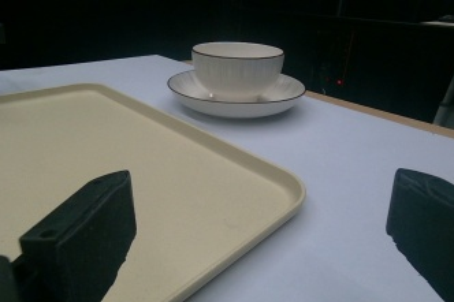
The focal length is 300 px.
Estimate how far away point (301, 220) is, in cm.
20.7
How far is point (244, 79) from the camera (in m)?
0.346
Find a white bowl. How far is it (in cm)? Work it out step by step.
Location: (238, 66)
Endpoints: (196, 71), (279, 71)
Span in pixels = 279 − 196 = 83 px
True span ≈ 10.1 cm
Depth = focal length × true span ÷ span in pixels = 300 × 10.1 ÷ 83 = 36.5 cm
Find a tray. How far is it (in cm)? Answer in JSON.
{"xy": [34, 141], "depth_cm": 28.3}
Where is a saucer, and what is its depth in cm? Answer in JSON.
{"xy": [268, 107], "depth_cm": 33.4}
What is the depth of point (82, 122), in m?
0.329
